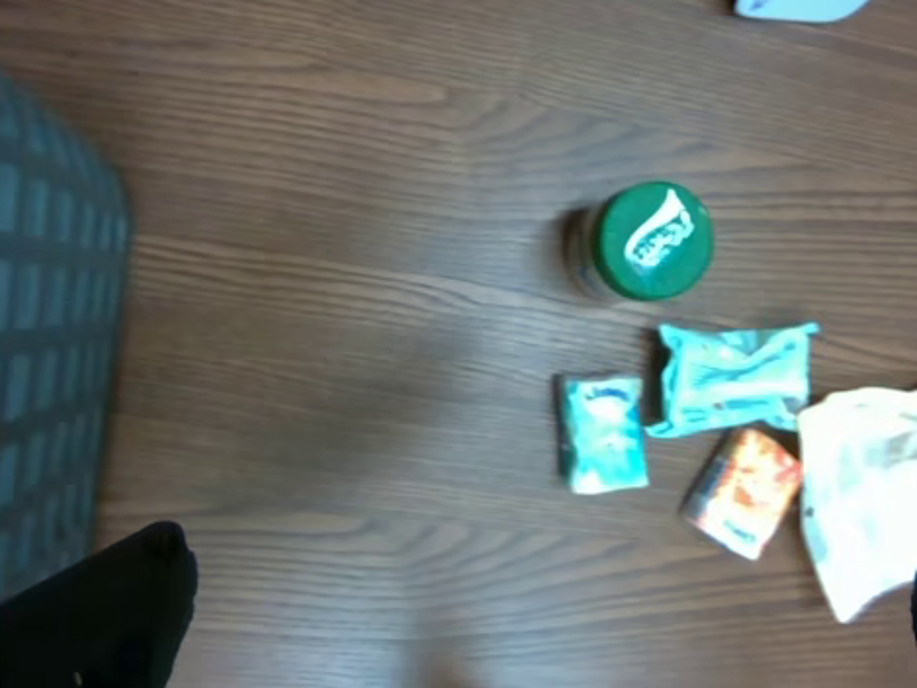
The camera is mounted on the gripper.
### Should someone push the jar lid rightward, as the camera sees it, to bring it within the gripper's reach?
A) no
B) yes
A) no

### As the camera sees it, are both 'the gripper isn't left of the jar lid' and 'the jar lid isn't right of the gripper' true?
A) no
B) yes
A) no

